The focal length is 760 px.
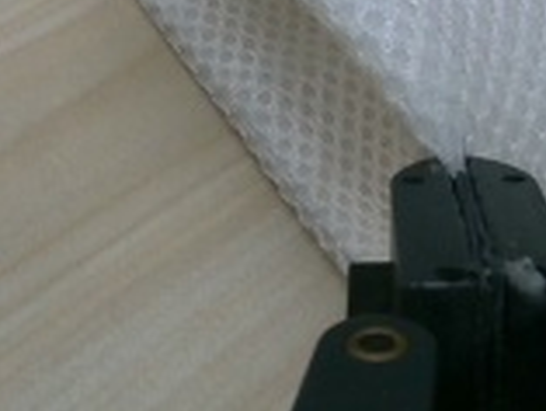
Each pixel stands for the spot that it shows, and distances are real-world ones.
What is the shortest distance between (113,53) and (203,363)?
66 mm

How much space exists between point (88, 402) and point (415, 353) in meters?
0.08

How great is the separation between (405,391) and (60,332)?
86 mm

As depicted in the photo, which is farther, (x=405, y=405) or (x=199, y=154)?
(x=199, y=154)

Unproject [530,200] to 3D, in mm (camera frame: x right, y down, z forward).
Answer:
(30, -1, 85)

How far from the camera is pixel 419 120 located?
0.10m

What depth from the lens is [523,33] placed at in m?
0.11

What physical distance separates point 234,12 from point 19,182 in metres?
0.05

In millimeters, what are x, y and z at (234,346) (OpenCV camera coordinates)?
(-6, 24, 133)

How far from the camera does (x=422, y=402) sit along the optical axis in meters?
0.06

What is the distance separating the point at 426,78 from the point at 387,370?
4.8 centimetres

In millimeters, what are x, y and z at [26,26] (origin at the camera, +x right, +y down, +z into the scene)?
(-49, -36, 160)

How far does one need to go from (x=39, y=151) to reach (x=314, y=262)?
0.06 meters

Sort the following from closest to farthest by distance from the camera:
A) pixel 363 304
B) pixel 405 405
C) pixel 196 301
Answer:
pixel 405 405 → pixel 363 304 → pixel 196 301

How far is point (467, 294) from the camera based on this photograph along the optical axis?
0.07 metres

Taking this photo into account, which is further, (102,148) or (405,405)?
(102,148)

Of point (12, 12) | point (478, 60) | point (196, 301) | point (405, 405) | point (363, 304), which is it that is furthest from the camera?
point (12, 12)

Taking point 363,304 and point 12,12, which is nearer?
point 363,304

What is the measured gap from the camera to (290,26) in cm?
13.2

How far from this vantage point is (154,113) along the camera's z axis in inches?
5.97

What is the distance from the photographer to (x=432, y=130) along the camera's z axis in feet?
0.33

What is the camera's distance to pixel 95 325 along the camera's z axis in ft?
0.44

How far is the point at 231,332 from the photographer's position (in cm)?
13.4
